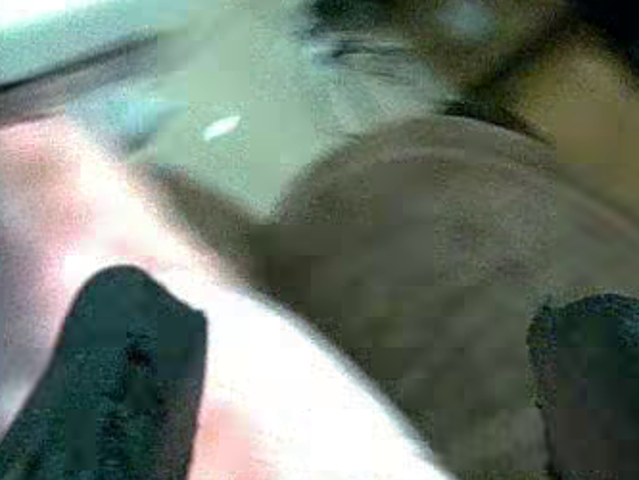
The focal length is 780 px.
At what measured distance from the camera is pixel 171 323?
0.090 m

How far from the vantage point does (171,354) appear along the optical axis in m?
0.084

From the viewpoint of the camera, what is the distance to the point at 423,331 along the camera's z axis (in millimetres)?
670

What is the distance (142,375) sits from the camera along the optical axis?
0.075 m

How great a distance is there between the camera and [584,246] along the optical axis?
2.082 feet

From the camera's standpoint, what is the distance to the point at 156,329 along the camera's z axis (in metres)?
0.085

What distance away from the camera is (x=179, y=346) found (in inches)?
3.44

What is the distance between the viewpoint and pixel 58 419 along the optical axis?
0.066 m

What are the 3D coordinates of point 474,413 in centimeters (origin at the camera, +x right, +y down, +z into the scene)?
(12.7, 14.3, 63.8)

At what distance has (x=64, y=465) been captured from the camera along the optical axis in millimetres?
62
